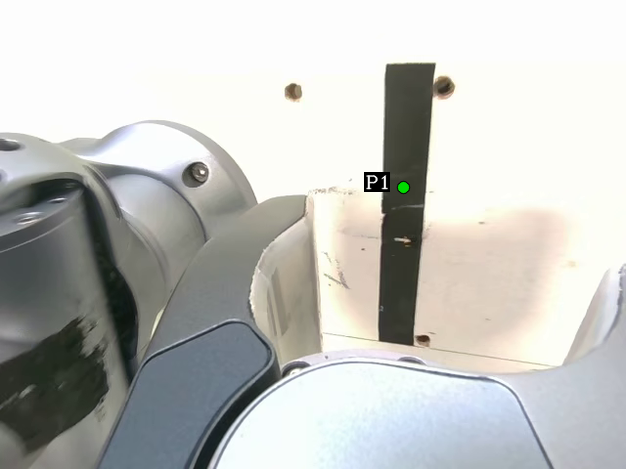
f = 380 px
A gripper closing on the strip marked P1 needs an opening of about 0.020 meters.
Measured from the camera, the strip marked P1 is 0.178 meters away.
